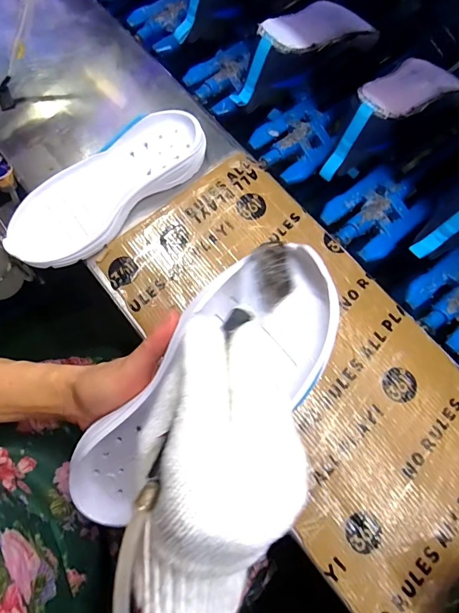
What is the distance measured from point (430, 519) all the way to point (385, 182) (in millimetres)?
380

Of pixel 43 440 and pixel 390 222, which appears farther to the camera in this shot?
pixel 390 222

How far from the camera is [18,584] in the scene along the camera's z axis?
0.23 m

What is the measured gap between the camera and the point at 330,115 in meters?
0.55

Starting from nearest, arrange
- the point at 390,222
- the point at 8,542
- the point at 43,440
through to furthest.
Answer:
the point at 8,542 → the point at 43,440 → the point at 390,222

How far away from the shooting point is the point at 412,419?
0.40 metres

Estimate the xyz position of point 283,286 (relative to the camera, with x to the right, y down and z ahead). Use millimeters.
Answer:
(34, -13, 249)

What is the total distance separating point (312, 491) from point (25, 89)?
57.6 centimetres

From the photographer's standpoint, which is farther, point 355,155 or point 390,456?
point 355,155

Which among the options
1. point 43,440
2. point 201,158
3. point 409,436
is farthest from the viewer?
point 201,158

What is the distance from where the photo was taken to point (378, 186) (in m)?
0.52

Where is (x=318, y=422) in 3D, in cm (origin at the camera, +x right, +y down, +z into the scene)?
(8.5, 11.1, 39.4)

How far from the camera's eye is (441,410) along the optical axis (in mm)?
408

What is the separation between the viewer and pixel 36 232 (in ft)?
1.32

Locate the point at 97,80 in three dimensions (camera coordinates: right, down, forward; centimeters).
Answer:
(-17.9, -30.6, 50.1)

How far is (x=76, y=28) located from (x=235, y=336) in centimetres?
55.5

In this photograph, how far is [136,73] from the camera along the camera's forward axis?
502 mm

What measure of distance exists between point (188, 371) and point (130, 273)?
265 mm

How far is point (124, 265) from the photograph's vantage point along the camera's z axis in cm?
42.5

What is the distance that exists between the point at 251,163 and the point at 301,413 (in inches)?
11.43

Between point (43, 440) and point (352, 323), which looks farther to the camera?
point (352, 323)

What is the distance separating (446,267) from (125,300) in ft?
1.25

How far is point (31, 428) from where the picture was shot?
368mm
